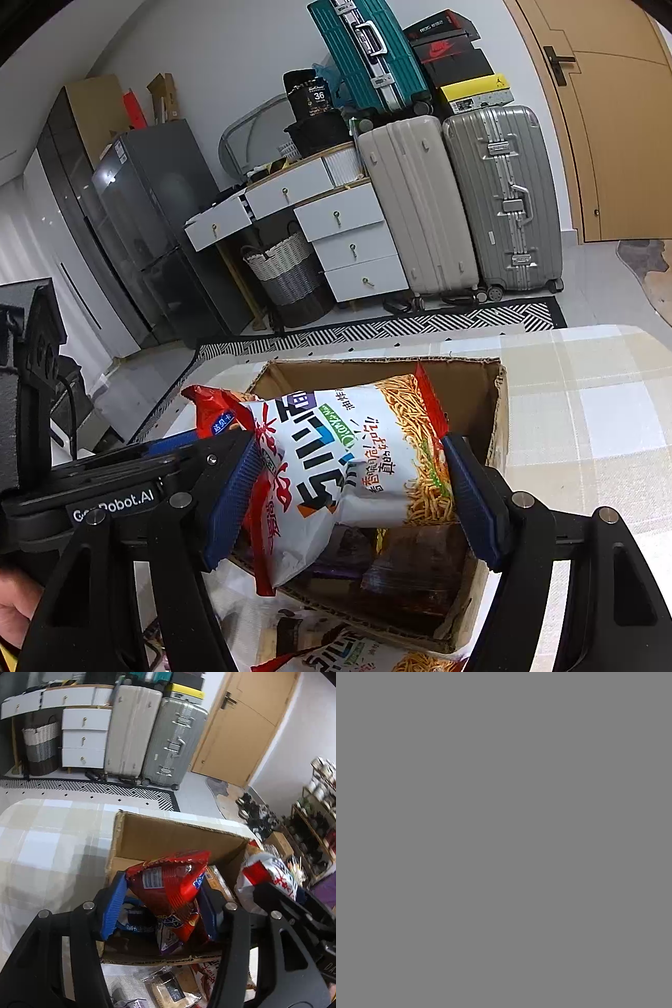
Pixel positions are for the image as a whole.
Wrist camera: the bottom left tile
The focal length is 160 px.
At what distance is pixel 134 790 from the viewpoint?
4.306 feet

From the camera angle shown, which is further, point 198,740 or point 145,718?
point 198,740

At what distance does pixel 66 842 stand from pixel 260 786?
301.0 centimetres

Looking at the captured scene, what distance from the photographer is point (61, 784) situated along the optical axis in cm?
109.2

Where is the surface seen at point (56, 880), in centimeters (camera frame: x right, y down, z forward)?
(-19.6, 7.5, 22.4)

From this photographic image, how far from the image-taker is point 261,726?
1639 mm

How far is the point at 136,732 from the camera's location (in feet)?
3.214

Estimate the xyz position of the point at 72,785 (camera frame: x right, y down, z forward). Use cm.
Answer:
(-80.9, -45.5, 111.8)

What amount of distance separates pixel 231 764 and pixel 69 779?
2.208 meters

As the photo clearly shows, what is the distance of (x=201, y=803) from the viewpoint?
1.540 m

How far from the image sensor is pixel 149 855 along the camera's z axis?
275 millimetres

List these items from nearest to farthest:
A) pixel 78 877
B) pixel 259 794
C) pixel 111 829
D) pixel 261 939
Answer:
pixel 261 939, pixel 78 877, pixel 111 829, pixel 259 794

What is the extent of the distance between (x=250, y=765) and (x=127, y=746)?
6.952 feet

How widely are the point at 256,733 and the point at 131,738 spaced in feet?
6.488

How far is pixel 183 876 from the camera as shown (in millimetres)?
105

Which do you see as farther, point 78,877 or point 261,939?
point 78,877

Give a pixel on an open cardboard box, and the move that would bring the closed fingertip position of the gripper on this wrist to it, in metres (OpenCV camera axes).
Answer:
[181,837], offset (0.027, -0.035, 0.121)

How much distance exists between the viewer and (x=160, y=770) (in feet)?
4.141
